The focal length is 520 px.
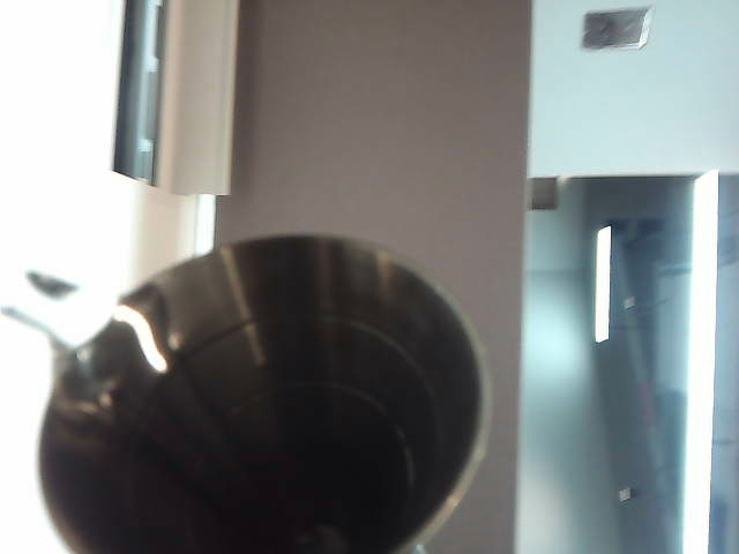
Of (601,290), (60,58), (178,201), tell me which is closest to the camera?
(60,58)

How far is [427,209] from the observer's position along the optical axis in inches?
19.71

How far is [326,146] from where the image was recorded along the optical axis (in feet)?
1.715

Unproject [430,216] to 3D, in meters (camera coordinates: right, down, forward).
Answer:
(0.051, -0.056, 0.500)

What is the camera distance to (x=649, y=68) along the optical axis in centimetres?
193.1

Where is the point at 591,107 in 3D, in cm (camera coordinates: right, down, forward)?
(82.0, -63.7, 200.7)

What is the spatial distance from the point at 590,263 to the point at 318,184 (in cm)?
415.8

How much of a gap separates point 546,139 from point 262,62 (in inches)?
68.51

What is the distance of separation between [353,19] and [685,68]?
1.864m

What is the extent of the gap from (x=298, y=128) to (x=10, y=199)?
26.6cm

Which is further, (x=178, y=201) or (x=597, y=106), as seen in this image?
(x=597, y=106)

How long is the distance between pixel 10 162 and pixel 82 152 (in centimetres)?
6.6

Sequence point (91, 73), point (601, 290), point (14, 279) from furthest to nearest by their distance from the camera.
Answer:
point (601, 290), point (91, 73), point (14, 279)

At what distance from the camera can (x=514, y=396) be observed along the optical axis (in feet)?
1.567

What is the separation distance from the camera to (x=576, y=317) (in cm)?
426.2

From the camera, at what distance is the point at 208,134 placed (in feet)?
1.687

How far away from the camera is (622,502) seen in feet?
13.823

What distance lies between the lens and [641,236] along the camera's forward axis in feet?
13.776

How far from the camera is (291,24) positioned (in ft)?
1.748

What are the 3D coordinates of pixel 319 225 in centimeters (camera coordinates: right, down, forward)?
(-5.7, -4.9, 52.1)

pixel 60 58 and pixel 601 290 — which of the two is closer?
pixel 60 58

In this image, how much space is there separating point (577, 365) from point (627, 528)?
1.349 meters
